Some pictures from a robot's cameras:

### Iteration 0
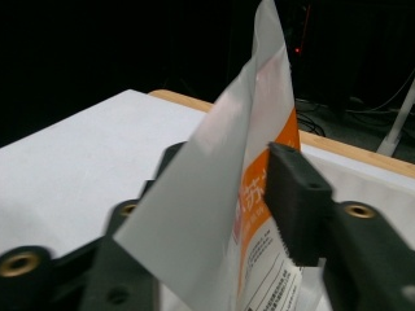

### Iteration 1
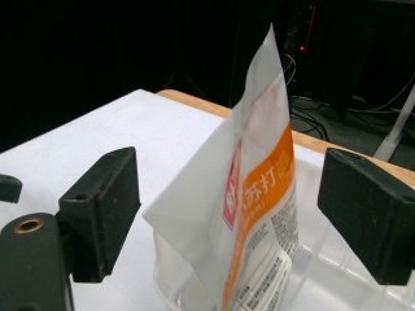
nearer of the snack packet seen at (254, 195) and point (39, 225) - point (39, 225)
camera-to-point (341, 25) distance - 147 cm
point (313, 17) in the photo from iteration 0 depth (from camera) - 166 cm
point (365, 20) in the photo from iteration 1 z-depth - 129 cm
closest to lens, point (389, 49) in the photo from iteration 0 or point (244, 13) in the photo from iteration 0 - point (244, 13) in the photo from iteration 0
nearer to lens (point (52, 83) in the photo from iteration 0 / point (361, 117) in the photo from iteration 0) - point (52, 83) in the photo from iteration 0
